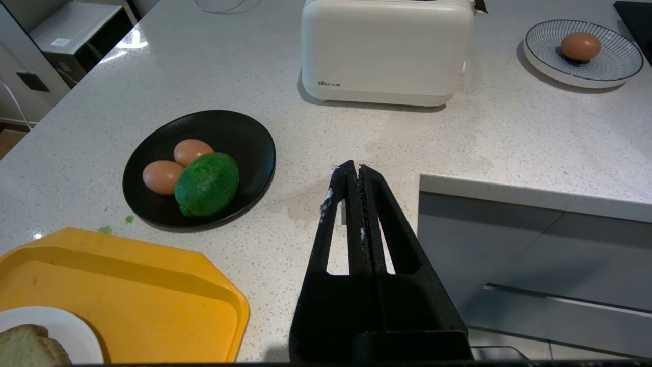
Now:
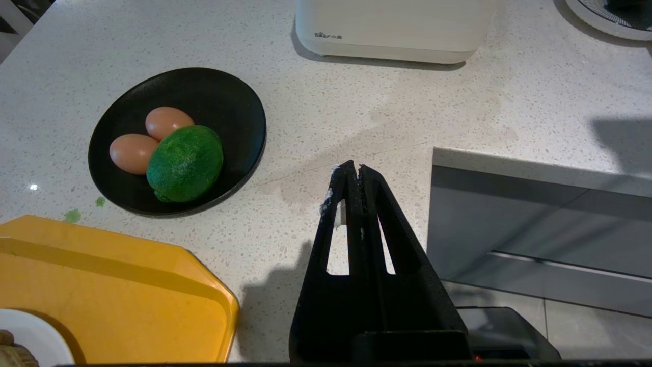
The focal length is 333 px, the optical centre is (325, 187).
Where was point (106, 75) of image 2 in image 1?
[140, 117]
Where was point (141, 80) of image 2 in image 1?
[170, 121]
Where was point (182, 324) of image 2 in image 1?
[197, 323]
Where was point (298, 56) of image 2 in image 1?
[303, 101]
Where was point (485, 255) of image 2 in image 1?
[481, 290]
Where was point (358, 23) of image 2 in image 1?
[353, 73]
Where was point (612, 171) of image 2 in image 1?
[575, 192]
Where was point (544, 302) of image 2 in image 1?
[549, 346]
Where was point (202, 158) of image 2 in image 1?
[222, 178]
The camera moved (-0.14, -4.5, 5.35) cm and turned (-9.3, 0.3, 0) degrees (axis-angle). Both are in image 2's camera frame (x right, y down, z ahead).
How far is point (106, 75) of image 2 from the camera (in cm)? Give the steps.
Match in image 1: (140, 117)
Lens distortion: small
With the camera's turn undone = (140, 117) rotated by (9.3, -0.3, 0) degrees = (128, 58)
Parallax in x = 128 - 106 = 22 px
Pixels from centre = 128 - 325 = -197 px
Depth = (focal length * move right - pixels from centre * move ahead) / parallax = (333 * (-0.14) - (-197) * 5.35) / 22 = (-46.62 - (-1053.95)) / 22 = 1007.33 / 22 = 45.8 cm
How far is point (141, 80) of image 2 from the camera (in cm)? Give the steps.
Match in image 1: (170, 121)
Lens distortion: small
With the camera's turn undone = (170, 121) rotated by (9.3, -0.3, 0) degrees = (160, 62)
Parallax in x = 160 - 141 = 19 px
Pixels from centre = 160 - 325 = -165 px
Depth = (focal length * move right - pixels from centre * move ahead) / parallax = (333 * (-0.14) - (-165) * 5.35) / 19 = (-46.62 - (-882.75)) / 19 = 836.13 / 19 = 44.0 cm
